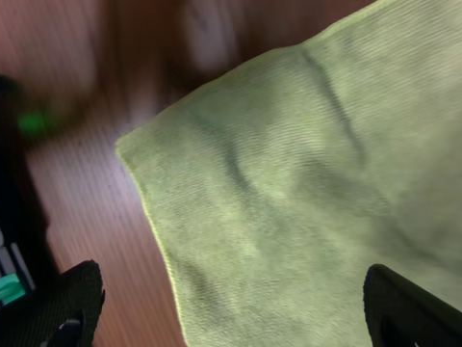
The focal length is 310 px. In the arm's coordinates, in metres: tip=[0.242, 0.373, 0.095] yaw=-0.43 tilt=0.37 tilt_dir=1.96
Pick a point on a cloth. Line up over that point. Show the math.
Cloth: at (345, 159)
Where the gripper would land: (277, 198)
Error right in the image ~ 0.038 m
Error up in the image ~ 0.027 m
Image right, in the arm's axes = (cos(yaw), sin(yaw)) = (cos(-0.43), sin(-0.43)) = (0.909, -0.417)
Image up, in the arm's axes = (-sin(yaw), cos(yaw)) = (0.417, 0.909)
Move = error right * image right + error up * image up = 0.038 * (0.909, -0.417) + 0.027 * (0.417, 0.909) = (0.046, 0.009) m
New position = tip + move = (0.242, 0.373) + (0.046, 0.009) = (0.288, 0.382) m
Length of the move = sqrt(0.046**2 + 0.009**2) = 0.047 m
Lined up before the move (within 0.02 m)? 0.047 >= 0.02, so no
